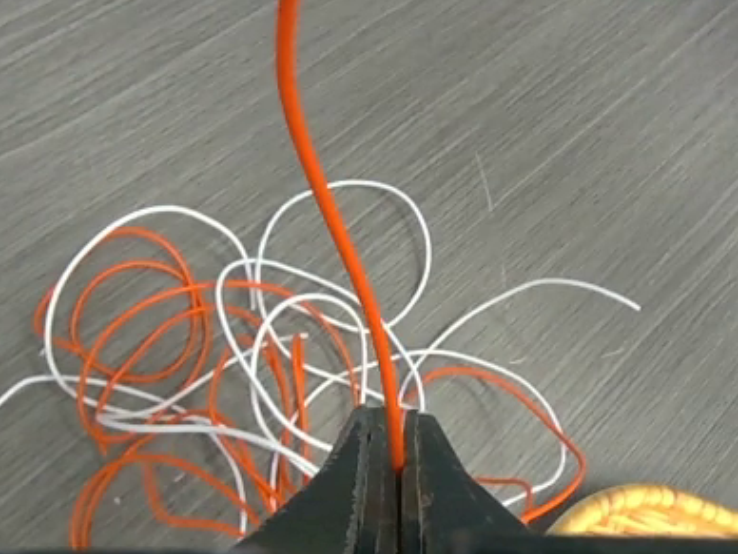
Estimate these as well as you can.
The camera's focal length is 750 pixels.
1. Give the 3D distance separating the point at (x=101, y=206) and the point at (x=484, y=330). I need it in centimeters.
About 15.7 centimetres.
2. Give the 3D distance separating the point at (x=712, y=107) and the point at (x=172, y=436). I need it in centimeters.
About 31.3 centimetres.
3. Give the 3D distance separating the point at (x=476, y=139) and the point at (x=624, y=233). I need it in centimeters.
About 8.3 centimetres.
4. How far away does the point at (x=476, y=139) sit from the point where this was shot? I need it in centimeters.
About 33.9 centimetres.
5. Tell me the distance from the camera to the point at (x=484, y=330). I need it in centimeters.
About 31.2 centimetres.
6. Tell me the distance from the camera to the point at (x=172, y=436). I need it in centimeters.
About 26.6 centimetres.
7. Would the point at (x=377, y=242) be more than 40 centimetres from the camera in this shot?
No.
